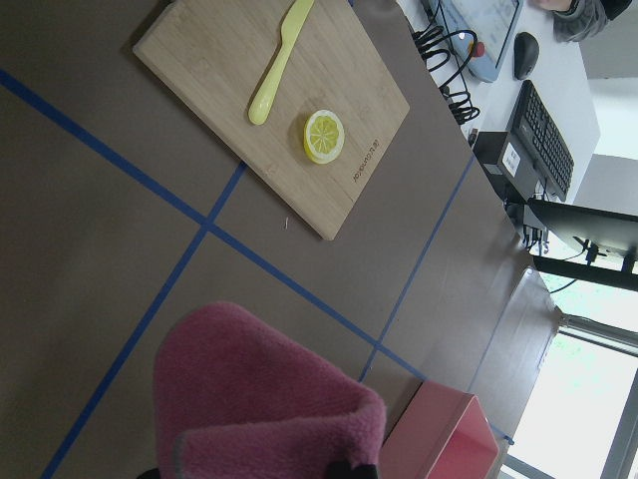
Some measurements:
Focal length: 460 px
Prompt: So is the point at (313, 284) further from the camera than 20 inches, would you say? Write 1 for yes and 0 for no.
Response: 1

Prompt: Depth to the point at (289, 163), please. Round it. Reply in plain English.
Response: It's roughly 22 inches from the lens.

Prompt: Could you estimate how far the point at (411, 182) is from the camera? Round it. Reply in plain English.
Response: I'd estimate 29 inches.

Prompt: I'd like the distance from the camera to the point at (55, 350). Round it. Reply in plain English.
Response: Roughly 17 inches from the viewpoint.

Prompt: What's the spatial distance between the point at (507, 126) and the point at (313, 284)? Round it. Reply in plain English.
Response: It's about 31 inches.

